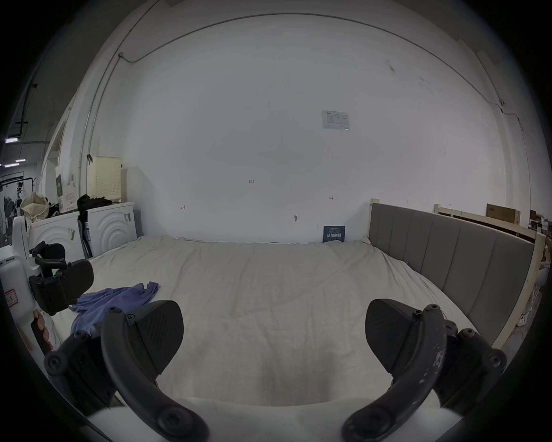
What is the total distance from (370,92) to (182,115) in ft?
5.655

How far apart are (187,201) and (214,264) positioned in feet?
2.537

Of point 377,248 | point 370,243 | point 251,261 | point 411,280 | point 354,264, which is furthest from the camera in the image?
point 370,243

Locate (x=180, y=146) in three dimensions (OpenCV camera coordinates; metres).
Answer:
(-0.856, -0.669, 1.199)

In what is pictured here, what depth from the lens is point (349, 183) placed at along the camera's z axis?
1160 mm

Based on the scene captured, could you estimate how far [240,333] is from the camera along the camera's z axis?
1.229ft

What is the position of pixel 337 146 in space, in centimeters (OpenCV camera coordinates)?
(47.4, -57.7, 111.8)

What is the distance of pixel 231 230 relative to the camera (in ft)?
4.229

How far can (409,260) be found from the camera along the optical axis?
0.593 metres

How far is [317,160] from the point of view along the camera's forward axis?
1152 millimetres

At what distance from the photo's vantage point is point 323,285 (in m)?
0.599

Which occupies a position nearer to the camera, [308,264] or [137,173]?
[308,264]

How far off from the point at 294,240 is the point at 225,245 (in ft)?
1.723

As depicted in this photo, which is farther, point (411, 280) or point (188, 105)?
point (188, 105)

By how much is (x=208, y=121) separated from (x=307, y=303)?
146.0cm

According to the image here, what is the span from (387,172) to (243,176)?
118.1 cm

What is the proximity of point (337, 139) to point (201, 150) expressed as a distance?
110.0 cm

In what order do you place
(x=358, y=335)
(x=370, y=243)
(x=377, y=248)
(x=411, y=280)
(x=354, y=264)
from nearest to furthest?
(x=358, y=335), (x=411, y=280), (x=354, y=264), (x=377, y=248), (x=370, y=243)

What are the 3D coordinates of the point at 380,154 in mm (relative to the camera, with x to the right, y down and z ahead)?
(859, -548, 1091)

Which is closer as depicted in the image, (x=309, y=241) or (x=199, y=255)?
(x=199, y=255)

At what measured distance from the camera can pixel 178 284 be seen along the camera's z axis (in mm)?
572

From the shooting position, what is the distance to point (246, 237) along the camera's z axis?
1.289 meters

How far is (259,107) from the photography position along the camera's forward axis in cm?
110.0
